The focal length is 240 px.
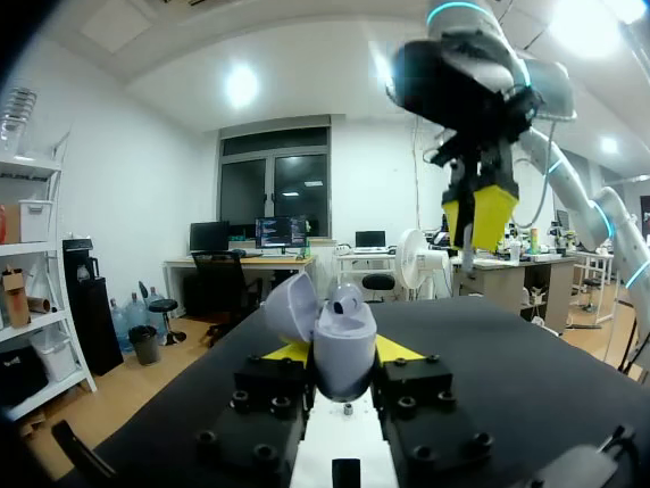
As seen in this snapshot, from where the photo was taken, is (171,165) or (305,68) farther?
(171,165)

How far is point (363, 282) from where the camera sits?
206.8 cm

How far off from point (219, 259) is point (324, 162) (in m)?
1.872

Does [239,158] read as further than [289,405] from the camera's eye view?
Yes

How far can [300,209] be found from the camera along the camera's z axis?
3041mm

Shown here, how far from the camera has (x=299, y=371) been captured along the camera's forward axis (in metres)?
0.077

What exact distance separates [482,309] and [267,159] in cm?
313.2

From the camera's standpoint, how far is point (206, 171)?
10.057ft

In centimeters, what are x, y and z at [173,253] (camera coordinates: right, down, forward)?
(-182.9, 10.3, 246.0)

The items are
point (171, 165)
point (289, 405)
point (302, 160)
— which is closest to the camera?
point (289, 405)

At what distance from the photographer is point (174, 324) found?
222.9 centimetres

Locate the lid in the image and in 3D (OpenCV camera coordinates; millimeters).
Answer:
(292, 306), at (-14, 26, 97)

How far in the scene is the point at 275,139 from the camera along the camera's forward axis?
3.058 m

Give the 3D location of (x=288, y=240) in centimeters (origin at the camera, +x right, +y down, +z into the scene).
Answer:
(-38.3, -3.6, 246.3)

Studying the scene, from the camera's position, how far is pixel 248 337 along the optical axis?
1.479 ft

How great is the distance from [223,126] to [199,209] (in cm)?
119.3

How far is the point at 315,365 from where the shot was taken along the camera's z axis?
0.092m

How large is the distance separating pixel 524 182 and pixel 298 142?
316.9 cm

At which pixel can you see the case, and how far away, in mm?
(348,335), 85 mm
